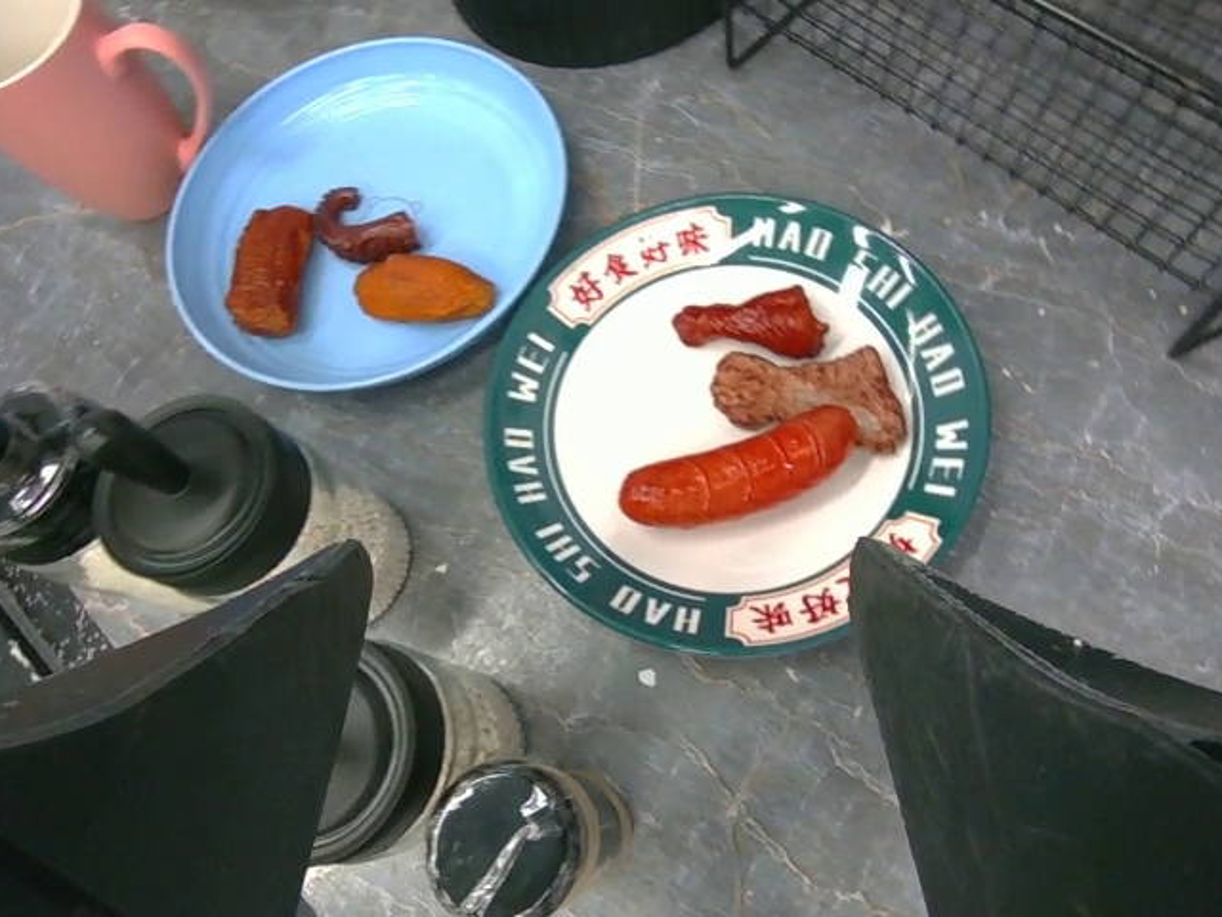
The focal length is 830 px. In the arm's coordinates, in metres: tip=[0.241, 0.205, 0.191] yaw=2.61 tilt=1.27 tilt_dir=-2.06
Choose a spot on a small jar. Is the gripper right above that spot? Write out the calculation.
Small jar: at (526, 841)
Where the gripper would land: (684, 679)
Offset right in the picture ≈ -0.034 m
Offset up in the picture ≈ -0.051 m
Picture right, in the arm's axes = (cos(yaw), sin(yaw)) = (cos(2.61), sin(2.61)) = (-0.862, 0.507)
Picture up, in the arm's axes = (-sin(yaw), cos(yaw)) = (-0.507, -0.862)
Move = offset right × picture right + offset up × picture up = -0.034 × (-0.862, 0.507) + (-0.051) × (-0.507, -0.862) = (0.055, 0.027) m
Target = tip + move = (0.241, 0.205) + (0.055, 0.027) = (0.296, 0.232) m
Length of the move = √(0.055² + 0.027²) = 0.061 m
Lined up (within 0.02 m)? 0.061 ≥ 0.02, so no
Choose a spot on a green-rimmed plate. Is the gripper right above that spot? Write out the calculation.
Green-rimmed plate: at (535, 411)
Where the gripper would land: (684, 679)
Offset right in the picture ≈ -0.059 m
Offset up in the picture ≈ 0.112 m
Picture right, in the arm's axes = (cos(yaw), sin(yaw)) = (cos(2.61), sin(2.61)) = (-0.862, 0.507)
Picture up, in the arm's axes = (-sin(yaw), cos(yaw)) = (-0.507, -0.862)
Move = offset right × picture right + offset up × picture up = -0.059 × (-0.862, 0.507) + 0.112 × (-0.507, -0.862) = (-0.006, -0.126) m
Target = tip + move = (0.241, 0.205) + (-0.006, -0.126) = (0.235, 0.079) m
Length of the move = √((-0.006)² + (-0.126)²) = 0.126 m
Lined up (within 0.02 m)? 0.126 ≥ 0.02, so no
